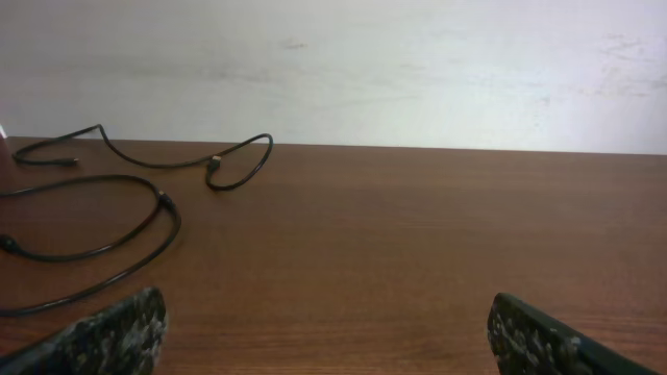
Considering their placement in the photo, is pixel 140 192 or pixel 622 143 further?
pixel 622 143

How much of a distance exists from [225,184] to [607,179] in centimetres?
61.7

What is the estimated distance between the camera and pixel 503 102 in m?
0.60

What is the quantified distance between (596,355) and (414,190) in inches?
17.44

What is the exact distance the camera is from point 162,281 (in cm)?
32.5

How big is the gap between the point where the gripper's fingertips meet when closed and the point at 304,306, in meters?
0.23

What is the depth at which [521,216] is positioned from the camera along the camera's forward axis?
0.45 metres

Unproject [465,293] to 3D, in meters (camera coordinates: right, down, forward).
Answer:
(0.128, 0.102, 0.329)

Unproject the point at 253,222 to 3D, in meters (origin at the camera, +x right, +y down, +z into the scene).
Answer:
(-0.099, 0.041, 0.413)

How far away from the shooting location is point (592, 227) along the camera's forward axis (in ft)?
1.43

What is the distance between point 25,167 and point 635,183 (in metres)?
0.96

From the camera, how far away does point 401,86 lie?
22.81 inches

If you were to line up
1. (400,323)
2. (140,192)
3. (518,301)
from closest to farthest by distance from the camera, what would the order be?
(518,301) < (400,323) < (140,192)

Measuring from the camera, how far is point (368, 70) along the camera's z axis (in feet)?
1.85

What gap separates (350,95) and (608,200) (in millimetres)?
428

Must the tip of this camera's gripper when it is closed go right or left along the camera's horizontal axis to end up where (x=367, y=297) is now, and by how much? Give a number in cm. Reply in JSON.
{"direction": "right", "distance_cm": 3.2}

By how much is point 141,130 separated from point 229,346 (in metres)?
0.48

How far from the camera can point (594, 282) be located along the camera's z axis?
348 mm

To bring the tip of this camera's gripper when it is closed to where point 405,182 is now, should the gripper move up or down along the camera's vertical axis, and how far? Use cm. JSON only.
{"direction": "up", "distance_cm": 4.2}

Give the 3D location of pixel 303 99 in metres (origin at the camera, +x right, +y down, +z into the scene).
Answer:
(-0.053, -0.154, 0.584)

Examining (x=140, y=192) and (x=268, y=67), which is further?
(x=268, y=67)

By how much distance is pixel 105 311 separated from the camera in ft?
0.24

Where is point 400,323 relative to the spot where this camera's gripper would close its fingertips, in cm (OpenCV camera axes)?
(5.9, 8.5, 20.0)

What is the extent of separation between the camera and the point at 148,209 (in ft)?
1.40

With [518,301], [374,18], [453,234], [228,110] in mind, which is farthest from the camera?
[228,110]

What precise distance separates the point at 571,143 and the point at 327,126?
0.47m
